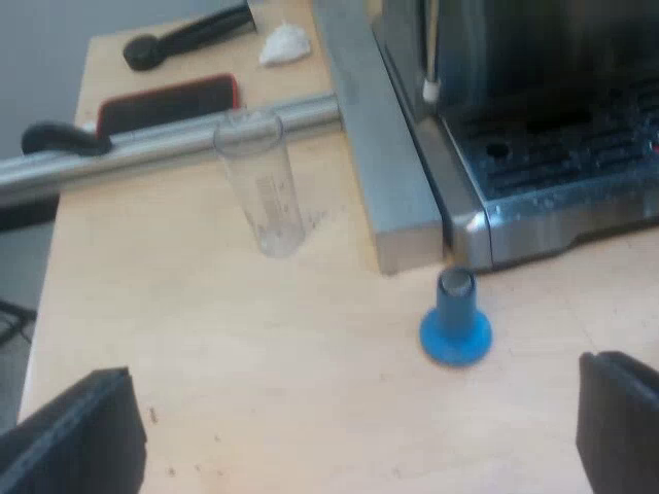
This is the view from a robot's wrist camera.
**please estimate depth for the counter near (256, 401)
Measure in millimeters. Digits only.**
439

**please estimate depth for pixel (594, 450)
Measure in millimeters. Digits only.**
112

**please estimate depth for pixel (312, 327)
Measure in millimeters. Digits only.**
473

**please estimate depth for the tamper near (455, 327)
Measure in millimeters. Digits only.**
414

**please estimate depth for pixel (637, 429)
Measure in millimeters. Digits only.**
97

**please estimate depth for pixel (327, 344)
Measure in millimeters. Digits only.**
461

